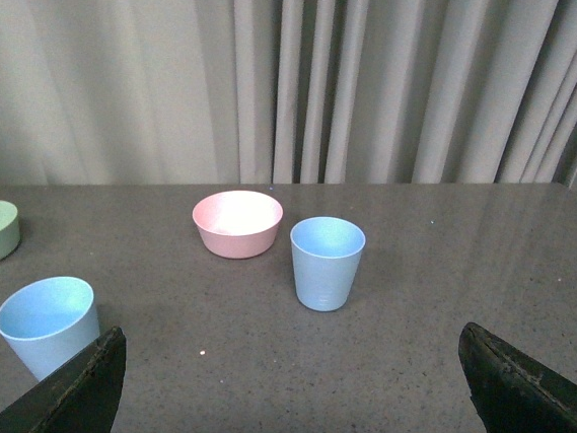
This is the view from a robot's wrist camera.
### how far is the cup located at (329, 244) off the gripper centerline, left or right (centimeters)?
Right 7.1 centimeters

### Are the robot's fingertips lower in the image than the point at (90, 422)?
No

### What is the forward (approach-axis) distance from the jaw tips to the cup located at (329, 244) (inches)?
Approx. 12.6 inches

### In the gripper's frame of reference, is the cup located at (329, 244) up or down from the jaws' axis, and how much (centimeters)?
Down 15.9 centimeters

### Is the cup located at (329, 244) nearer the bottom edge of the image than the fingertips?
No

